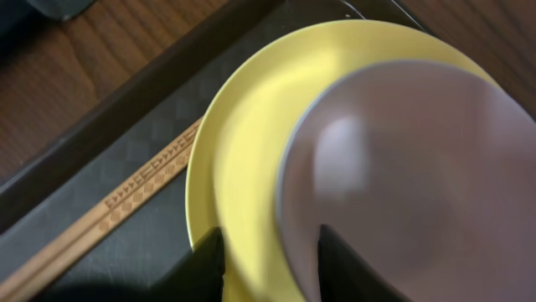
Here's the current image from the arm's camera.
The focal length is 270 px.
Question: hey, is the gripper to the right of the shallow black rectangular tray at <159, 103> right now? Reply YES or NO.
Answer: YES.

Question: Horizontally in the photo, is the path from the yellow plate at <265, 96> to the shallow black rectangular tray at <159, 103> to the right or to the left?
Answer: Left.

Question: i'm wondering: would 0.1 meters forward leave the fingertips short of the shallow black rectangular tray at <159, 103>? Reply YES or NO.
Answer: NO.

